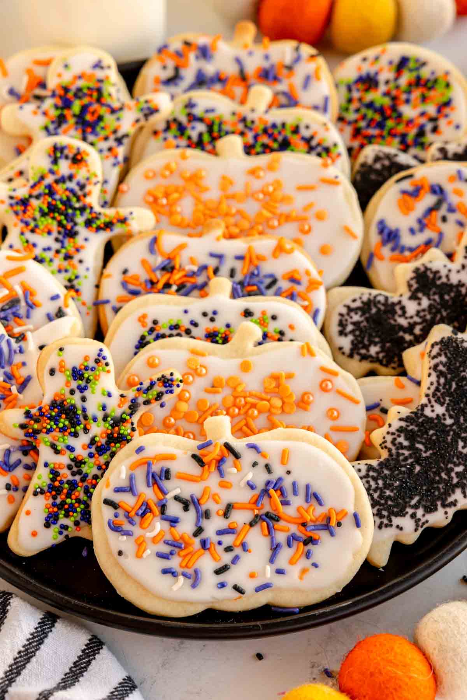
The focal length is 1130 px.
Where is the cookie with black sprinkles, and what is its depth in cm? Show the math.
Position in the image: (378, 170)
Edge pixels: (354, 187), (402, 150)
Size in the image = √((402 − 354)² + (187 − 150)²) = 61 px
Real size ≈ 2.2 cm
Distance = focal length × real size / size in the image = 1130 × 2.2 / 61 = 40.8 cm
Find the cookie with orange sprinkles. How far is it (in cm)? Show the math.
Position in the image: (230, 522)
Edge pixels: (93, 526), (371, 518)
Size in the image = √((371 − 93)² + (526 − 518)²) = 278 px
Real size ≈ 8.2 cm
Distance = focal length × real size / size in the image = 1130 × 8.2 / 278 = 33.3 cm
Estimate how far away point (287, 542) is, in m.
0.333
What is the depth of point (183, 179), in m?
0.394
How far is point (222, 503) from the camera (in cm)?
33.4
